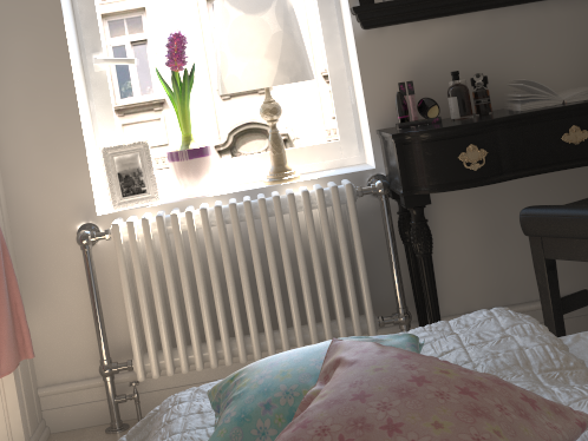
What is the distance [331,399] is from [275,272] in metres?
2.13

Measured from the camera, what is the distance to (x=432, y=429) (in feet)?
3.86

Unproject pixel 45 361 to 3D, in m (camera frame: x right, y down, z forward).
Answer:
(-0.83, 0.47, 3.55)

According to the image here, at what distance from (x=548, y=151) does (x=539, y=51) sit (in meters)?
0.50

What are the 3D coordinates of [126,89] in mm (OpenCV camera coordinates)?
(-599, -471, 3701)

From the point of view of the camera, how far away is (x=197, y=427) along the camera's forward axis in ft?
5.67

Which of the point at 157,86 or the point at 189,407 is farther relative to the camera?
the point at 157,86

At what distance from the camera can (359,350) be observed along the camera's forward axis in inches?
54.3

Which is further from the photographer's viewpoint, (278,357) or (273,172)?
(273,172)

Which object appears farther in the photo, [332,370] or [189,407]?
[189,407]

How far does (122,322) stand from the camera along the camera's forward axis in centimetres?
355

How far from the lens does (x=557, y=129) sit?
3.17m

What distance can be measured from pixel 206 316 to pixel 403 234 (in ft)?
2.31

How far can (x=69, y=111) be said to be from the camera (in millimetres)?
3449

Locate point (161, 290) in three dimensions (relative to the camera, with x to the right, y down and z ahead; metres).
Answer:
(-0.43, 0.22, 3.42)

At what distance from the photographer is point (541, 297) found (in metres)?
2.89

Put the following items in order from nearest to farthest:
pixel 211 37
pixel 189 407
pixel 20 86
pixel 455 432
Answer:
pixel 455 432 → pixel 189 407 → pixel 20 86 → pixel 211 37

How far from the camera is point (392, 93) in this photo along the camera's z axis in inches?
138

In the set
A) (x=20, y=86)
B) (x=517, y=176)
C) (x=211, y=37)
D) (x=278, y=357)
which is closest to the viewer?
(x=278, y=357)

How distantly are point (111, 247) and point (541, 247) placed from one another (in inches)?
56.8

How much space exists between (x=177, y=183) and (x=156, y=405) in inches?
29.3

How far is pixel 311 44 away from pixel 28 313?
53.2 inches

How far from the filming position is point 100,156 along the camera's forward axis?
352 centimetres
